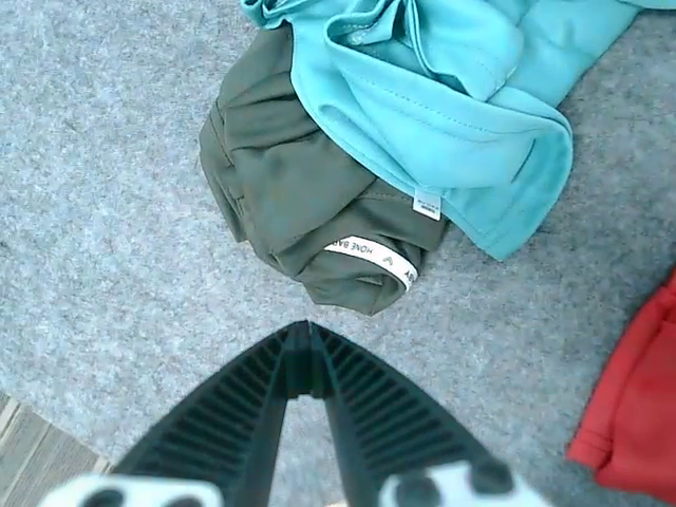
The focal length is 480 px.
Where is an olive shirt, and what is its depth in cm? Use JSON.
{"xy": [306, 201], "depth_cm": 23.0}
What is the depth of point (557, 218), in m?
0.253
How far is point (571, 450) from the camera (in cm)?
25.7
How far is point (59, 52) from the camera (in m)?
0.275
